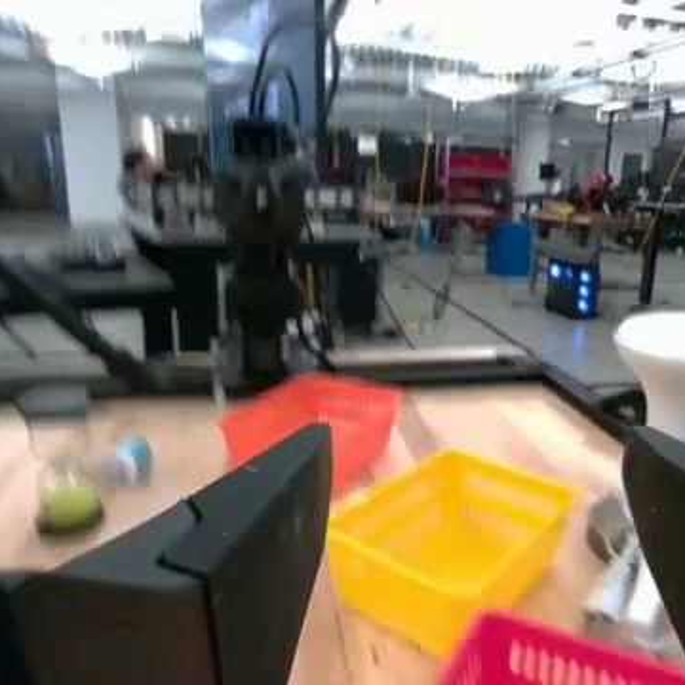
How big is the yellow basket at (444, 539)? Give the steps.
Physical size ≈ 15.1 cm
Edge pixels: (358, 610), (529, 474)
Size in the image = √((529 - 358)² + (610 - 474)²) = 218 px
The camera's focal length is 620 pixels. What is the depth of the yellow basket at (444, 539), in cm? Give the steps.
Distance from the camera = focal length × physical size / size in the image = 620 × 15.1 / 218 = 42.9 cm
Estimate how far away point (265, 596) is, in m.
0.074
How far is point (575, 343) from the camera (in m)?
3.906
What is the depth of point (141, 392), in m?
0.719
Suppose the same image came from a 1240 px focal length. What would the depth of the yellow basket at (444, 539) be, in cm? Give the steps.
Distance from the camera = focal length × physical size / size in the image = 1240 × 15.1 / 218 = 85.9 cm
